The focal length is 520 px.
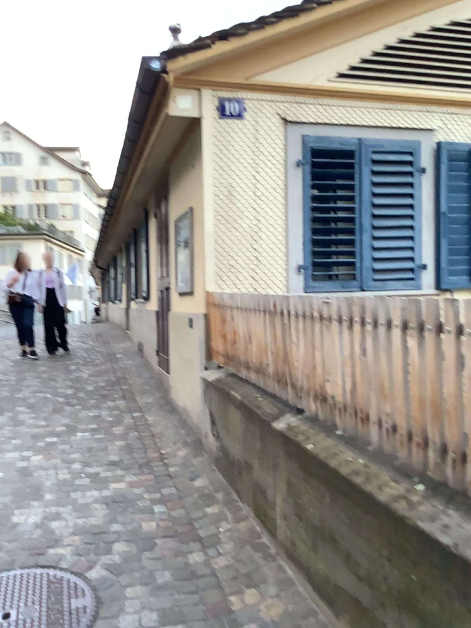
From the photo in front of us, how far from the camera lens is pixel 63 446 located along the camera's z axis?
13.3 ft

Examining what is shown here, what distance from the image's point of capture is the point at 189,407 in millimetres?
4582

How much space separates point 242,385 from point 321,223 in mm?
1733

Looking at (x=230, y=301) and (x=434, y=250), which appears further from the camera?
(x=434, y=250)

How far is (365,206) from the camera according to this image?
4.39 m

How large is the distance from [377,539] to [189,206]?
3.31 m

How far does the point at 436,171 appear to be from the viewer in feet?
14.7

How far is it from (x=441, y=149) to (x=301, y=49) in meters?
1.46

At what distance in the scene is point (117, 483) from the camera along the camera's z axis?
11.1ft

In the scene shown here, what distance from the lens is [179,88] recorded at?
4.06 meters

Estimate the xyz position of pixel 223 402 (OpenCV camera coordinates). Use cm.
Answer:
(-7, 62, 338)

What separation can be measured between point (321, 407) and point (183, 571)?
102 cm

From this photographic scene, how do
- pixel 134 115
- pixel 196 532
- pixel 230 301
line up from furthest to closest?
pixel 134 115 > pixel 230 301 > pixel 196 532

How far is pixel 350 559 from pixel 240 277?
2.54 m

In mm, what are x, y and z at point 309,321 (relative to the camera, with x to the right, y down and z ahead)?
(335, 64, 2330)

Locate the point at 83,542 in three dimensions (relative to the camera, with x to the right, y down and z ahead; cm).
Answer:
(-77, 120, 266)

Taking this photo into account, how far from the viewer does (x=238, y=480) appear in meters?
3.16

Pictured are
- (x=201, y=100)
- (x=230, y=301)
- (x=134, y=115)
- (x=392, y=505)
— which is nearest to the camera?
(x=392, y=505)

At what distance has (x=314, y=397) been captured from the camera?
232 centimetres

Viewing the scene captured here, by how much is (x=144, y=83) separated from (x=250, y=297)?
2.15 metres

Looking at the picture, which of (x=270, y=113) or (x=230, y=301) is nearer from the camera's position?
(x=230, y=301)

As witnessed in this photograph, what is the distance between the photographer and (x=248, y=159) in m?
4.16

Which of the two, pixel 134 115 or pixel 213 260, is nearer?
pixel 213 260
